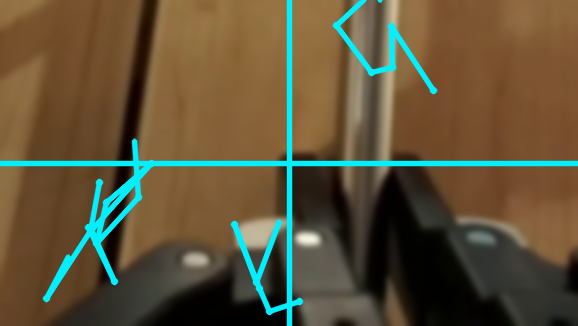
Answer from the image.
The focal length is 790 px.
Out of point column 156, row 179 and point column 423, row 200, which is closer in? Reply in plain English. The closer one is point column 423, row 200.
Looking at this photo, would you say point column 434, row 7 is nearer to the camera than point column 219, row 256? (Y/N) N
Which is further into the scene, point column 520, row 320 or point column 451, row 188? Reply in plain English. Point column 451, row 188, I'd say.
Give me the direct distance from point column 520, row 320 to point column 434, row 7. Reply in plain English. Approximately 12.9 cm.
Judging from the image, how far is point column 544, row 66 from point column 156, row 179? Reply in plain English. Best guess: 11.3 cm.
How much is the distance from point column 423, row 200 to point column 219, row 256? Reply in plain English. Somewhere around 4.6 cm.
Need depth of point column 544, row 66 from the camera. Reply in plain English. It's 22.4 cm away.
